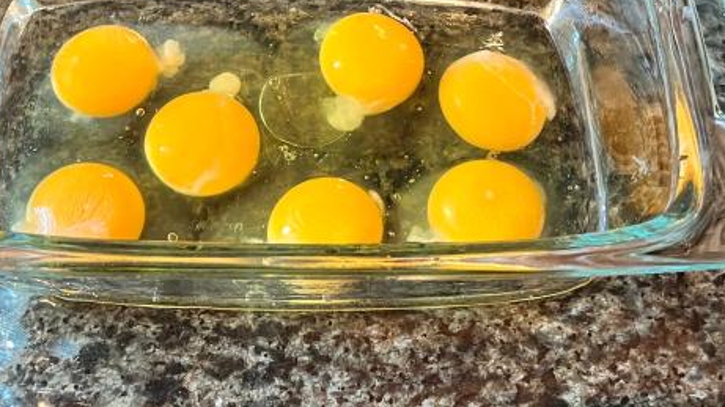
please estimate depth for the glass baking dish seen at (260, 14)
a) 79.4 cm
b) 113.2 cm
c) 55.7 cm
c)
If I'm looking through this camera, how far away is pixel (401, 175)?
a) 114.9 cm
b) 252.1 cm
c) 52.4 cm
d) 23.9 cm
c)
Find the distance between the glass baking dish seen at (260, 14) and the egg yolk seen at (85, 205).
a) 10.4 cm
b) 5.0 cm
a)
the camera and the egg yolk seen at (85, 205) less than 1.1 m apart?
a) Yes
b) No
a)
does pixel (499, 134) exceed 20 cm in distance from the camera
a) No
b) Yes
b)
